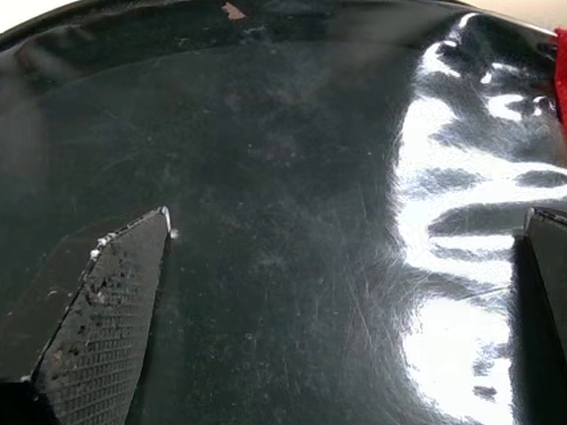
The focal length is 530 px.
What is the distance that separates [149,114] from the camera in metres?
0.128

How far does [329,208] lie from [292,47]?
53 millimetres

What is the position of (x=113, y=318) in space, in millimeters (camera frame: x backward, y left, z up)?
(-77, 24, -15)

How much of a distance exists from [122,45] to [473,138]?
3.68 inches

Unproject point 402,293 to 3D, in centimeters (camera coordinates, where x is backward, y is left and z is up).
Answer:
(-9.9, -2.3, -1.5)

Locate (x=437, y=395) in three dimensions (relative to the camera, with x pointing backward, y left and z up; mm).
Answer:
(-89, -26, -31)

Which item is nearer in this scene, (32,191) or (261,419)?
(261,419)

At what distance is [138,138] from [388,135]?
5.9 cm

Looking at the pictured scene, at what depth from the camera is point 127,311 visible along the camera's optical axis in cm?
8.3

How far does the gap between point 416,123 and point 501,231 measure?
32 mm

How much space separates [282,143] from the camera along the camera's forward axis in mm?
120

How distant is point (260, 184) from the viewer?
0.114 metres

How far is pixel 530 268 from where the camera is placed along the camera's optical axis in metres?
0.101

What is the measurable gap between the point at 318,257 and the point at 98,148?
5.8cm

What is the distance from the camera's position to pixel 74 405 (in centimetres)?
6.4

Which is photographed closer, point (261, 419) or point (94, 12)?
point (261, 419)

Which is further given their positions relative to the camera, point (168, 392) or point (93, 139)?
point (93, 139)

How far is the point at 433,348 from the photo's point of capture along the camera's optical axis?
3.69 inches

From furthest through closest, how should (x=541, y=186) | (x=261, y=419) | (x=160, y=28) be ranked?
(x=160, y=28) > (x=541, y=186) > (x=261, y=419)

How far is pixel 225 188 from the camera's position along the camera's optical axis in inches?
4.50

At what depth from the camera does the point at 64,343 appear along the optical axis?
0.063 m

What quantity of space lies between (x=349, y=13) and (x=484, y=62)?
1.49 inches

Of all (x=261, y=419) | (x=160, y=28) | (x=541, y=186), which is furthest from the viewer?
(x=160, y=28)
